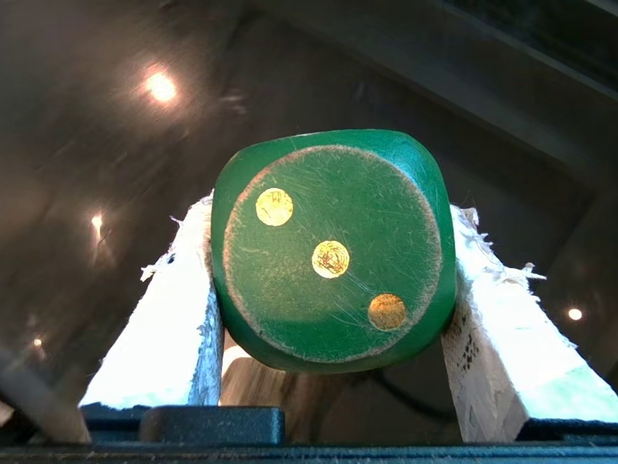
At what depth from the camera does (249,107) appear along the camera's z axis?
589 mm

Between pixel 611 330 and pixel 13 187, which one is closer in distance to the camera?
pixel 611 330

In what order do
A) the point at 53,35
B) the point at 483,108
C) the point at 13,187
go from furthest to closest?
the point at 53,35, the point at 483,108, the point at 13,187

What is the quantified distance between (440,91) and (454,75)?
0.027 metres

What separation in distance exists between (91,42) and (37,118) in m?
0.310

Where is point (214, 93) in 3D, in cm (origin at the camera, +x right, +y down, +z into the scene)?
(-14.1, -20.3, 59.7)

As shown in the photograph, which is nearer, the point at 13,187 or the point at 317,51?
the point at 13,187

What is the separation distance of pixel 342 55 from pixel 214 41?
0.187 meters

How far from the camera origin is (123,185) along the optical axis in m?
0.327

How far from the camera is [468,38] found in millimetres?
558

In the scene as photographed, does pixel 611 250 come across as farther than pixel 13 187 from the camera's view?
No

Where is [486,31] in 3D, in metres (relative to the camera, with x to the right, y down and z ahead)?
(0.233, -0.264, 0.552)

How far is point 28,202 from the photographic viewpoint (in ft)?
1.047

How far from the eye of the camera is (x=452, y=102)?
56.2 cm

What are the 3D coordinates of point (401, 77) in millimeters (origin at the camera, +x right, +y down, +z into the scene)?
(124, -212, 569)

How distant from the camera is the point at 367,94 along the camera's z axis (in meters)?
0.576

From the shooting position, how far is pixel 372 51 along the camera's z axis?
0.574 m

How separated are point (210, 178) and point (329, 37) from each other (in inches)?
10.23

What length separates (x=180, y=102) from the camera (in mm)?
595

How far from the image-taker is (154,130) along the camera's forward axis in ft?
1.963

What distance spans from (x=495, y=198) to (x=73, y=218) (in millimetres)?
487

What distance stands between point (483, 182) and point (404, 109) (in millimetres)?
144

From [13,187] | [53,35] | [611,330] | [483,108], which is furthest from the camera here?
[53,35]
